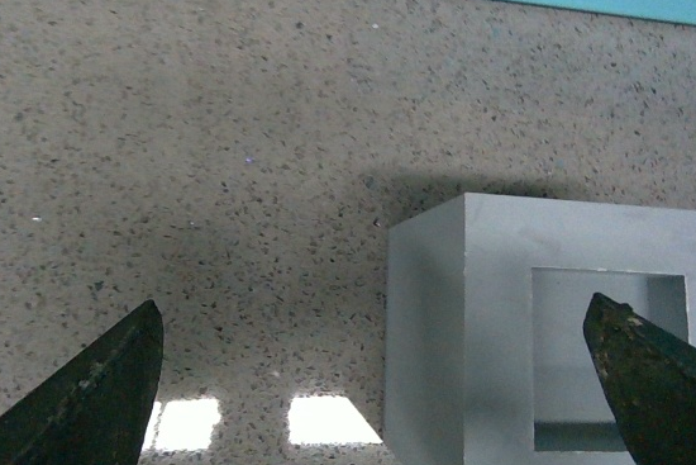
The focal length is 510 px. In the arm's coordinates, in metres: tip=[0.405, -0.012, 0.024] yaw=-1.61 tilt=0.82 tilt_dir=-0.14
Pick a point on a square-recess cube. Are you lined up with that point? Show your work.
Square-recess cube: pixel (499, 418)
Spot straight below the gripper: (309, 345)
Offset right in the picture ≈ 0.043 m
Offset up in the picture ≈ -0.022 m
Picture right, in the arm's axes = (cos(yaw), sin(yaw)) = (cos(-1.61), sin(-1.61)) = (-0.039, -0.999)
Picture up, in the arm's axes = (-sin(yaw), cos(yaw)) = (0.999, -0.039)
Move = offset right × picture right + offset up × picture up = 0.043 × (-0.039, -0.999) + (-0.022) × (0.999, -0.039) = (-0.024, -0.042) m
New position = tip + move = (0.405, -0.012) + (-0.024, -0.042) = (0.381, -0.054) m
Length of the move = √((-0.024)² + (-0.042)²) = 0.048 m
Lined up (within 0.02 m)? 0.048 ≥ 0.02, so no
